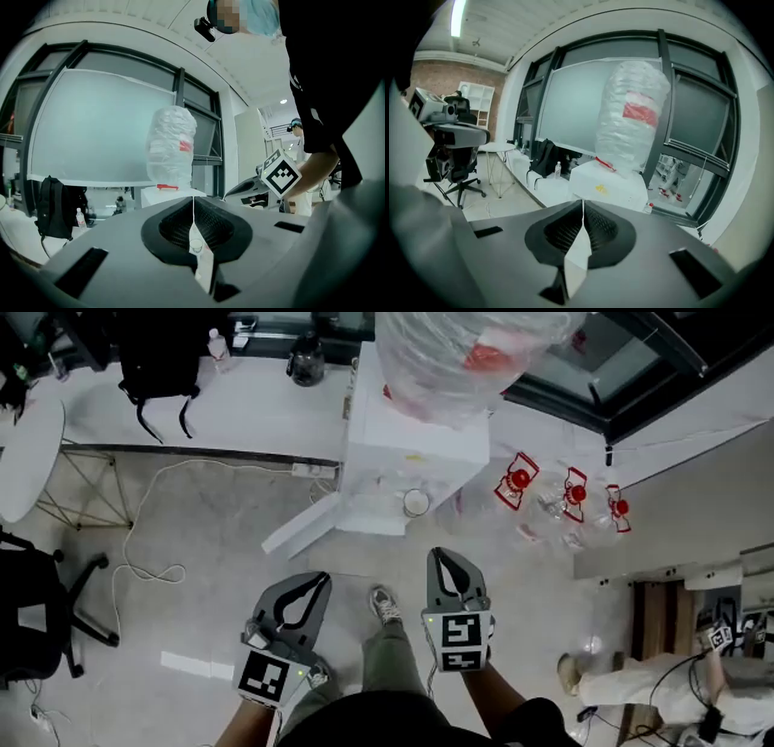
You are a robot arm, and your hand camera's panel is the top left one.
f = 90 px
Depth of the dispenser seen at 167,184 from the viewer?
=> Roughly 447 millimeters.
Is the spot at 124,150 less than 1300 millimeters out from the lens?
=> Yes.
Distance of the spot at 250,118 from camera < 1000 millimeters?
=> No.
